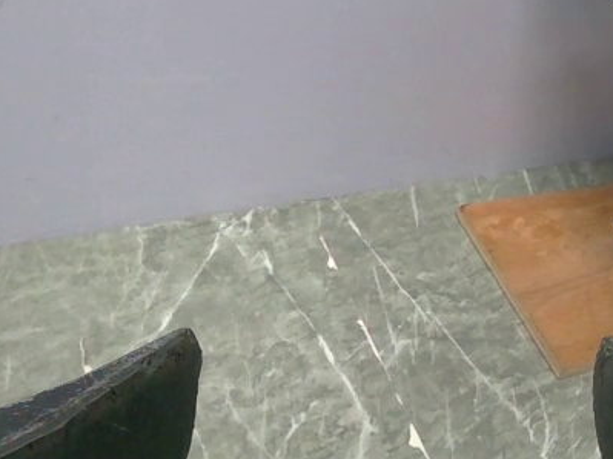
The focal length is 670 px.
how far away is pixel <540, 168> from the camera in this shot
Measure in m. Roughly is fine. 0.78 m
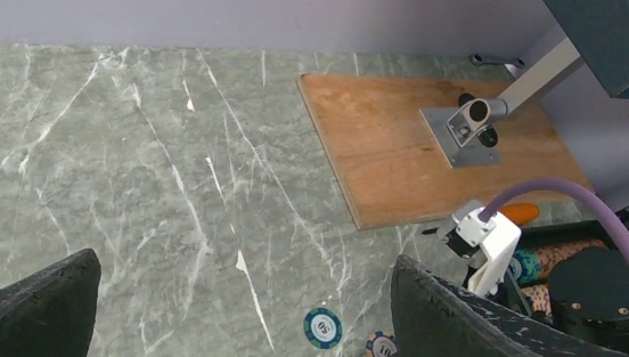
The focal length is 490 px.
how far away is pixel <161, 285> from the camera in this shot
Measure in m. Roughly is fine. 0.42 m
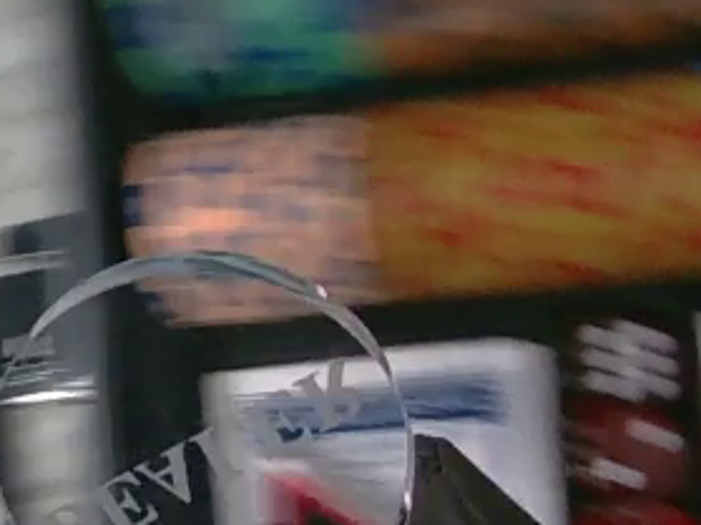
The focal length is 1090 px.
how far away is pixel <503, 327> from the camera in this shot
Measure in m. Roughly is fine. 0.23 m
